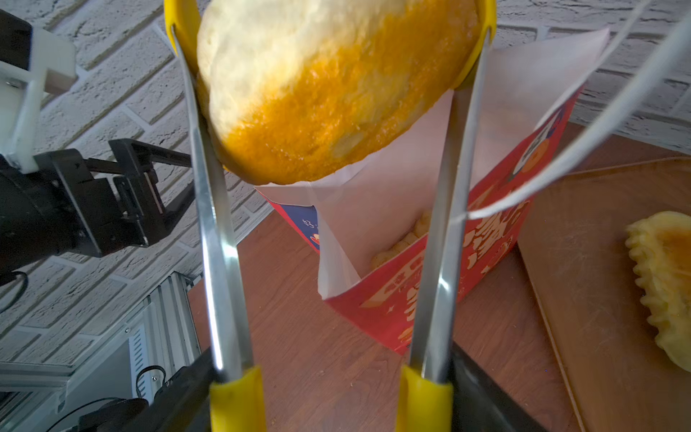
If this photo were printed as a transparency, would the brown wooden tray seen at (x=579, y=261) appear on the right or left when viewed face-up? right
For the shortest reach from an image edge to the brown wooden tray seen at (x=579, y=261), should the arm enter from the left or right edge? right
